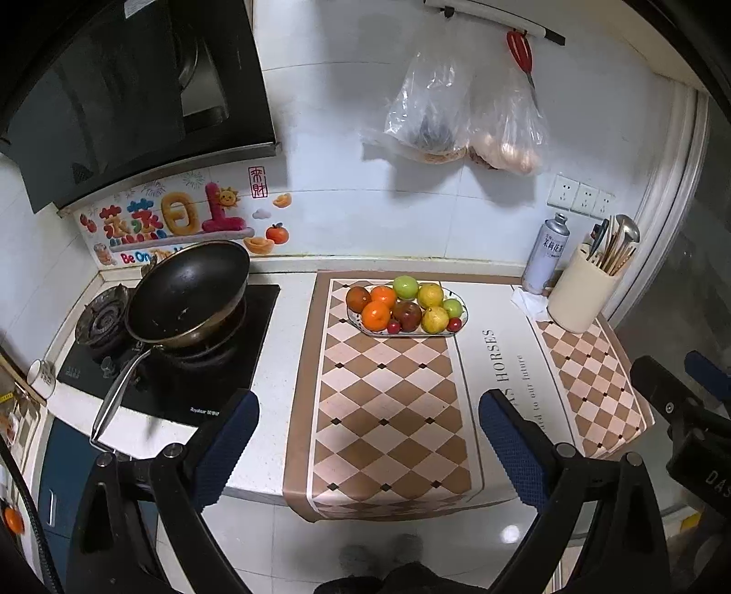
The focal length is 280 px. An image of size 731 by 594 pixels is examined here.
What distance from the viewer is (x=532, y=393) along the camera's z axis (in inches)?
19.98

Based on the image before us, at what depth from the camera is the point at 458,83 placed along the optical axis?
34.4cm

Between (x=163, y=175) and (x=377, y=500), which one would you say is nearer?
(x=377, y=500)

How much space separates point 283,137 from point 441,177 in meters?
0.36

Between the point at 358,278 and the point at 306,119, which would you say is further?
the point at 358,278

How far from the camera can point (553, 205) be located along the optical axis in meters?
0.61

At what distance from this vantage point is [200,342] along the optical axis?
48.0 cm

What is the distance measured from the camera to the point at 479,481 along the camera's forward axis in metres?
0.39

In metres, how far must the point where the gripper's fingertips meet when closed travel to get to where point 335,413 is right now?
0.39

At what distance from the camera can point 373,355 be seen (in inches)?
22.55

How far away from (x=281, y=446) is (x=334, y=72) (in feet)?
2.32

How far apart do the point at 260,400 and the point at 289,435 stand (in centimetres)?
9.4

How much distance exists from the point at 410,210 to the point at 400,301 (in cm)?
22.4

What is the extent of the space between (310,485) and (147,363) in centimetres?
47.7

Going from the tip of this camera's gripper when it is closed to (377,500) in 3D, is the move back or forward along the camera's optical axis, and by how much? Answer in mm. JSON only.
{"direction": "forward", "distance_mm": 246}

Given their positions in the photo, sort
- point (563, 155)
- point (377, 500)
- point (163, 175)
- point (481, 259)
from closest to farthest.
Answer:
point (377, 500), point (163, 175), point (563, 155), point (481, 259)

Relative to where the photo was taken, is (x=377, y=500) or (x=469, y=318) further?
(x=469, y=318)

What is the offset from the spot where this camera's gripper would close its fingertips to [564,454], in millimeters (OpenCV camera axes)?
(62, 10, -67)

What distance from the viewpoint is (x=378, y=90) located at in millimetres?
436

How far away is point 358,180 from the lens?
59.0cm

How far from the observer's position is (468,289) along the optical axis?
2.402 ft

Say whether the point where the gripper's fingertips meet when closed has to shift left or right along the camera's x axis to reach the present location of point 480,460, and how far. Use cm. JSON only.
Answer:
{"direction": "right", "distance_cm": 19.6}

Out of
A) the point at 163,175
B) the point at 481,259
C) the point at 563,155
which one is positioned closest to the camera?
the point at 163,175

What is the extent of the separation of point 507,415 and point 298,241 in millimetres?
696

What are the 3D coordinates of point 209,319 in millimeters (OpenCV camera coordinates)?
(-273, 16, 425)

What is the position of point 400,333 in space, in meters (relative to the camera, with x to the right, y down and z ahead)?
(0.068, 0.049, 0.600)

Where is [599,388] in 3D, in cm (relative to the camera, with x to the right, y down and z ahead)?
(56.9, 19.3, 50.1)
